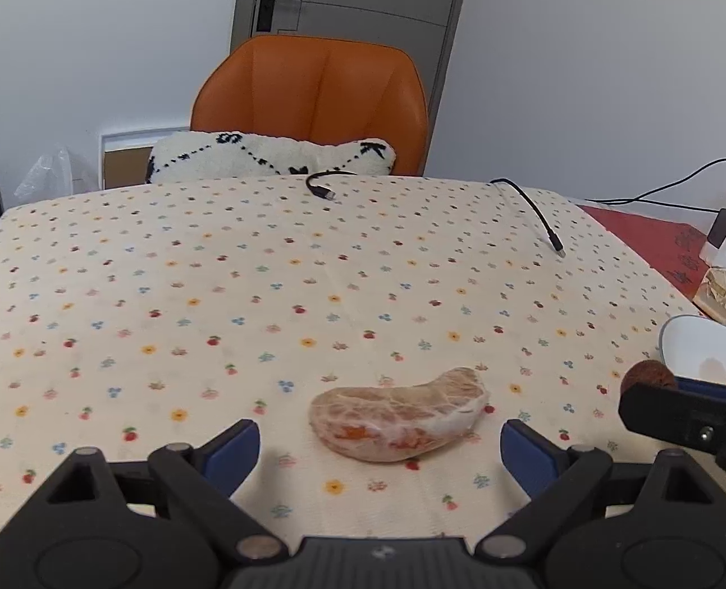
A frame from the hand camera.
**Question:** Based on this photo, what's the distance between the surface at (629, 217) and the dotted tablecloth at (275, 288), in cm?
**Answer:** 59.3 cm.

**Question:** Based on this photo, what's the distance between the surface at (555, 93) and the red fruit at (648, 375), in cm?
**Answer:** 123.9 cm.

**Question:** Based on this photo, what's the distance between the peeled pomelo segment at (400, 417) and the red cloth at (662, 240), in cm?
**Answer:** 59.5 cm.

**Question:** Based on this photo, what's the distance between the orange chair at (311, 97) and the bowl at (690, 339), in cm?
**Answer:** 79.8 cm.

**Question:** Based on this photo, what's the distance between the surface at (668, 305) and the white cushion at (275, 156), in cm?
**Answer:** 66.5 cm.

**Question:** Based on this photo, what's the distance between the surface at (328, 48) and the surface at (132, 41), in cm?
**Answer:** 91.0 cm.

